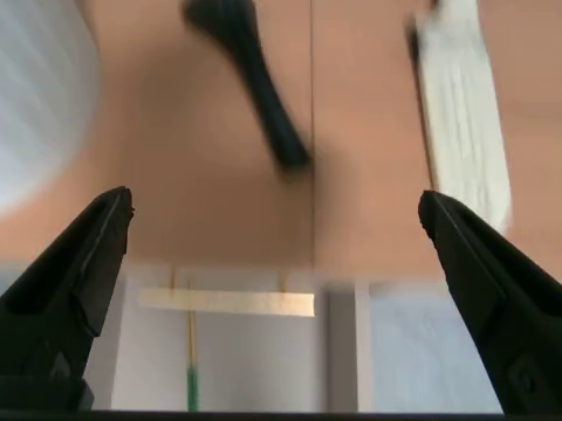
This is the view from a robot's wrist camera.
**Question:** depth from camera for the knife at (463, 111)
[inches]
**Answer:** around 11 inches

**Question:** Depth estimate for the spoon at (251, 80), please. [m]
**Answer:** around 0.27 metres

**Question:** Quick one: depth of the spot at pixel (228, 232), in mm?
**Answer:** around 231 millimetres

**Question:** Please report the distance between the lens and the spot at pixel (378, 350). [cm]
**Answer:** around 99 centimetres

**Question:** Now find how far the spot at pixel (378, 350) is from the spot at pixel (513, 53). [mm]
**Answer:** around 835 millimetres

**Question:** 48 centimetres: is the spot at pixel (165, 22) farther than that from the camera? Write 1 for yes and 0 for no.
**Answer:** 0

